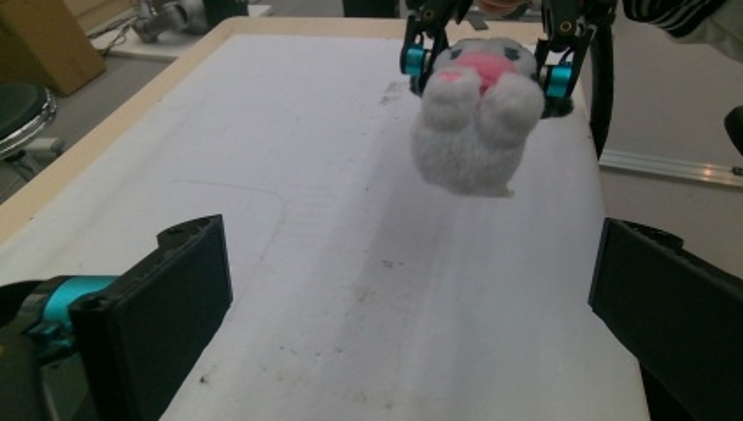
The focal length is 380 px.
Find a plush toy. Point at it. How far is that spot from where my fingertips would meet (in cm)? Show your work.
Where the fingertips would meet: at (404, 235), depth ~ 11.4 cm
Plush toy: at (484, 97), depth ~ 14.1 cm
Forward = object depth - fingertip depth = 14.1 - 11.4 = 2.7 cm
Right of the fingertips ~ 3.2 cm
Down from the fingertips ~ -4.9 cm
Distance = sqrt(forward**2 + right**2 + down**2) = sqrt(2.7**2 + 3.2**2 + (-4.9)**2) = 6.4 cm
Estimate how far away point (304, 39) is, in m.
0.566
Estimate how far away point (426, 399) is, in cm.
22.5
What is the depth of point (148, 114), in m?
0.463
